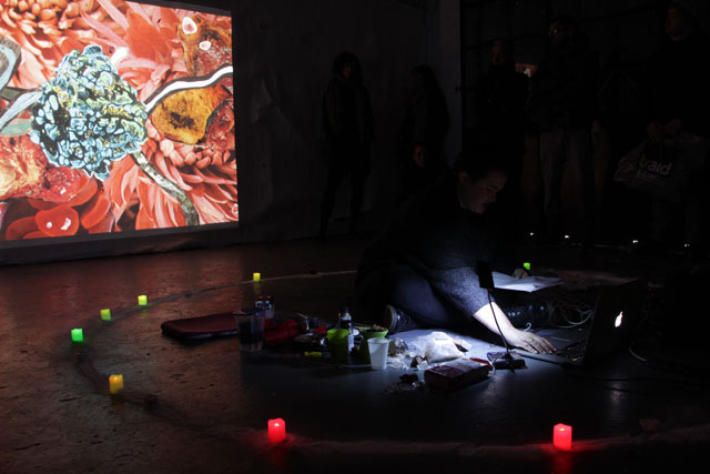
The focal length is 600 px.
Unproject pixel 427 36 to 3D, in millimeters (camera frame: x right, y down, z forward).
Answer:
(1011, -2793, 8320)

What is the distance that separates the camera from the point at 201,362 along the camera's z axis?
8.01ft

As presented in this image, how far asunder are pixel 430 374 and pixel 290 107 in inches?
214

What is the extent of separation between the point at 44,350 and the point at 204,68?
4178 mm

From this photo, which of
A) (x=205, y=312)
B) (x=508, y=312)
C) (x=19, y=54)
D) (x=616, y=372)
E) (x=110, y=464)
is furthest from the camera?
(x=19, y=54)

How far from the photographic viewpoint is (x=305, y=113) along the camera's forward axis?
7.16m

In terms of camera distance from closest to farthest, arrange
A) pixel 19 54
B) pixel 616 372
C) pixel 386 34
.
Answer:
pixel 616 372 → pixel 19 54 → pixel 386 34

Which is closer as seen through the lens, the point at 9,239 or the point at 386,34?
the point at 9,239

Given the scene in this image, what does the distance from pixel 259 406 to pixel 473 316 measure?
101cm

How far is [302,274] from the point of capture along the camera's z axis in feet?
14.7

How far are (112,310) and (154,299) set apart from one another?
0.32 metres

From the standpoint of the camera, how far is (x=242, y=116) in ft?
21.6

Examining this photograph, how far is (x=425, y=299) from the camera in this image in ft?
8.92

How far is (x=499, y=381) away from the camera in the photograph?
2123 millimetres

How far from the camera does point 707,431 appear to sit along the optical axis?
166 centimetres

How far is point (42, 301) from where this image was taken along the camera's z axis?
147 inches

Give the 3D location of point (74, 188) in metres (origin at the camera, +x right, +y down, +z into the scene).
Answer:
(-2.50, -0.44, 5.34)

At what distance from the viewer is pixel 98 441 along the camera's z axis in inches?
66.9

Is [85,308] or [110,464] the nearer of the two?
[110,464]

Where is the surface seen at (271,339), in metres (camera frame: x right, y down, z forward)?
(-0.37, 0.45, 2.63)

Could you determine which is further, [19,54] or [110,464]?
[19,54]

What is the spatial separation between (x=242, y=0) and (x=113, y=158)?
232 centimetres

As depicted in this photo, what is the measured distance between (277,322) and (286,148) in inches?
174
